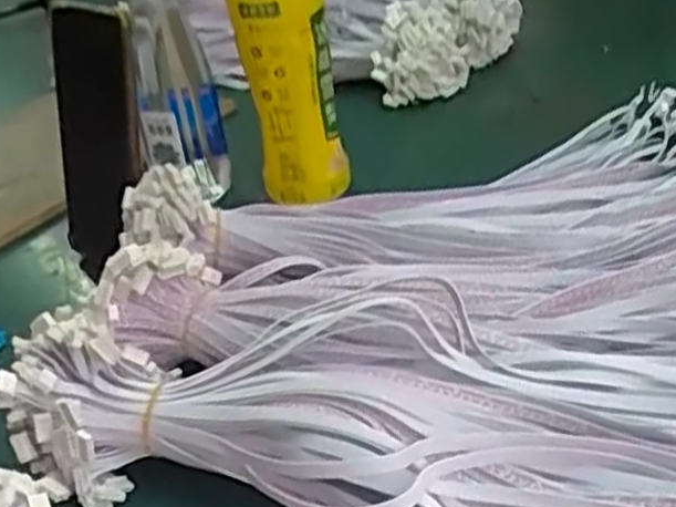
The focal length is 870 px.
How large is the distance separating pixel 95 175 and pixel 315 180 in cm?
16.7

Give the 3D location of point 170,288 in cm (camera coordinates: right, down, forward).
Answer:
(-9.1, 2.0, 48.8)

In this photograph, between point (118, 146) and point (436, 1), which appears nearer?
point (118, 146)

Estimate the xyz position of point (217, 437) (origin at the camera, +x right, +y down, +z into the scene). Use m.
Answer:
(-0.056, 0.086, 0.407)

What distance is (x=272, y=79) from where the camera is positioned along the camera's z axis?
1.982ft

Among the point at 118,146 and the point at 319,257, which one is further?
the point at 118,146

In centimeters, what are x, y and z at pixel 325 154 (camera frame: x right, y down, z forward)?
(-0.8, -6.9, 63.9)

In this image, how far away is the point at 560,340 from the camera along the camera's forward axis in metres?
0.44

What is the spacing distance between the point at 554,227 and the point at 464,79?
0.982 ft

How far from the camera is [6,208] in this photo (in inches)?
30.13

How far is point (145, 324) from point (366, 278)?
126 mm

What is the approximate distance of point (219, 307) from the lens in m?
0.49

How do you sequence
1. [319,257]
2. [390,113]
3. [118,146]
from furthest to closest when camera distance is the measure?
[390,113] → [118,146] → [319,257]

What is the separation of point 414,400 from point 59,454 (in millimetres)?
171

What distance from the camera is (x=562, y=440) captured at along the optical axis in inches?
14.85

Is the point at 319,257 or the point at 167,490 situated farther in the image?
the point at 319,257

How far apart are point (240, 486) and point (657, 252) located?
25.8cm

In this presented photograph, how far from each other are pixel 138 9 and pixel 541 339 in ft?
1.34

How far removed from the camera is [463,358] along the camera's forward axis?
1.404 feet

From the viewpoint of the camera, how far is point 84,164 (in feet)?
2.19

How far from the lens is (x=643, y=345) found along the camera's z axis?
1.422 feet

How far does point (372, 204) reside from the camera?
0.58m

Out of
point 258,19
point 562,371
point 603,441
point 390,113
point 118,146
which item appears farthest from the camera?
point 390,113
